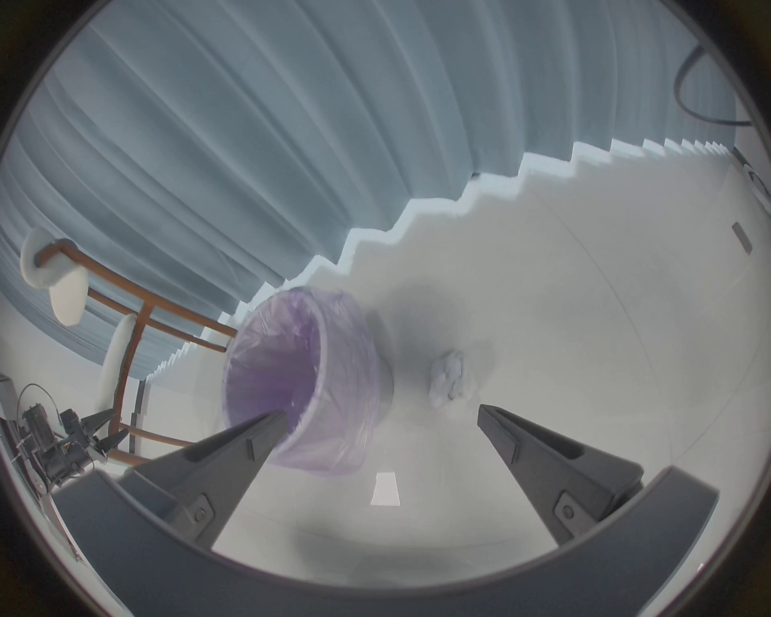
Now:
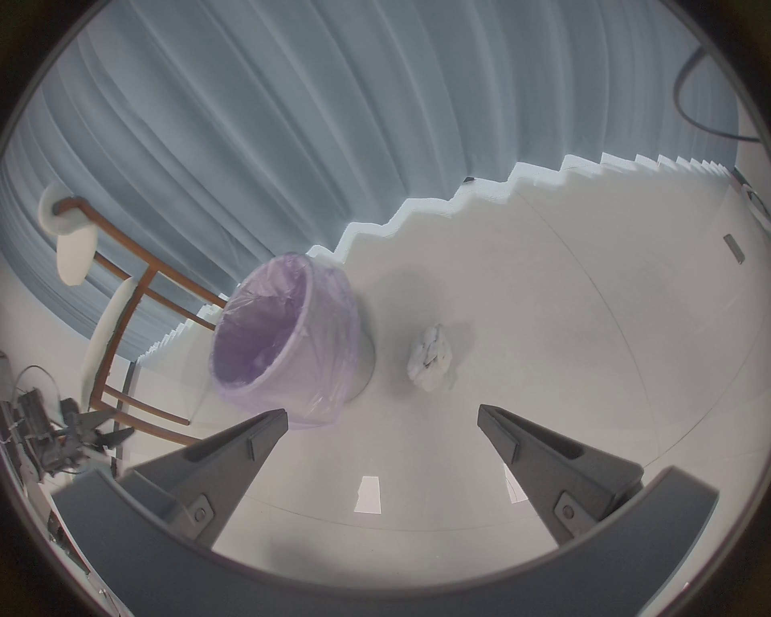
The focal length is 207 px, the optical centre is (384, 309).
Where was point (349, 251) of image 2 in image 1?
[352, 261]
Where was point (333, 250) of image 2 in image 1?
[335, 262]
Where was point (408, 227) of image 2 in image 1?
[414, 232]
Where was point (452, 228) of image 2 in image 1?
[463, 233]
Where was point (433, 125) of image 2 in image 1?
[437, 121]
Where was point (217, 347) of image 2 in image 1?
[228, 391]
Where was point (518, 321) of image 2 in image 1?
[540, 337]
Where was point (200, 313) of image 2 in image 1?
[204, 335]
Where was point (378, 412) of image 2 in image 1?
[402, 438]
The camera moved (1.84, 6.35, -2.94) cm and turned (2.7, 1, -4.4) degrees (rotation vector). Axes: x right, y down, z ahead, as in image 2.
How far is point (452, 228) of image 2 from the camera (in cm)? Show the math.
Same point in image 1: (463, 233)
Lens distortion: small
Corrected for the turn = (463, 233) rotated by (-2.7, -1, 4.4) degrees = (463, 250)
Disparity in y = 250 - 228 = 22 px
Pixels from centre = 250 - 309 = -59 px
Depth = (focal length · move down - pixels from centre · move ahead) / disparity = (207 · 6.35 - (-59) · (-2.94)) / 22 = (1314.45 - 173.46) / 22 = 1140.99 / 22 = 51.9 cm
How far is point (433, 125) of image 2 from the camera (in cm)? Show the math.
Same point in image 1: (437, 121)
Lens distortion: too large to triangulate
Depth by eye ≈ 37.2 cm
